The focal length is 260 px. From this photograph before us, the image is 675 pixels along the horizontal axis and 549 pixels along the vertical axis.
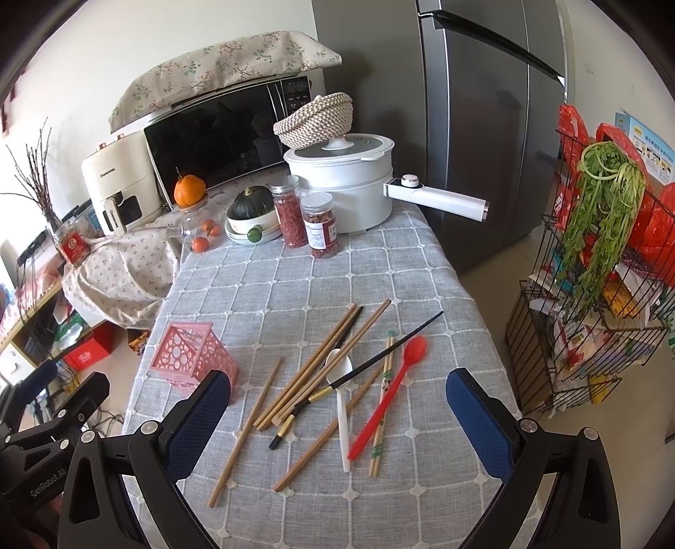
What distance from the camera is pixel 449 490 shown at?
20.0 centimetres

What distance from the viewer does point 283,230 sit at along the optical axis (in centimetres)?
51.6

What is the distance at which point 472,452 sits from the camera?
0.740 ft

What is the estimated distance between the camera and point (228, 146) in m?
0.54

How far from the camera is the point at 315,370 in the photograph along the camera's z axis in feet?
1.11

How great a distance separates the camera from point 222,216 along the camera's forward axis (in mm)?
592

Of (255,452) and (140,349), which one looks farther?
(140,349)

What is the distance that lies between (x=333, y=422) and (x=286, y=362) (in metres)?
0.11

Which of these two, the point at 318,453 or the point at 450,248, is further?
the point at 450,248

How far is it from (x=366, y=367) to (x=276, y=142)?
612mm

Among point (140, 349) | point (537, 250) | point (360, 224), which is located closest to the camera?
point (360, 224)

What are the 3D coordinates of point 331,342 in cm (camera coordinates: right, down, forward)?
(-1.1, 6.4, 36.3)

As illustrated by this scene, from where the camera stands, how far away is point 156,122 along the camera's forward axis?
397 mm

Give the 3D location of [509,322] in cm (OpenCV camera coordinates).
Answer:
(46.7, 7.0, 60.1)

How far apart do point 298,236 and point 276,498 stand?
0.46m

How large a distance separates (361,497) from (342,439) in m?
0.07

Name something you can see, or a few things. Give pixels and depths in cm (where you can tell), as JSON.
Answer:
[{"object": "black chopstick", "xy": [378, 357], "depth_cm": 33.0}, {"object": "wire rack", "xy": [596, 328]}, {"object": "white spoon", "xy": [343, 406], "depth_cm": 28.7}, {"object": "red spoon", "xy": [386, 399], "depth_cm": 28.6}]

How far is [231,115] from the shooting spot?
488 millimetres
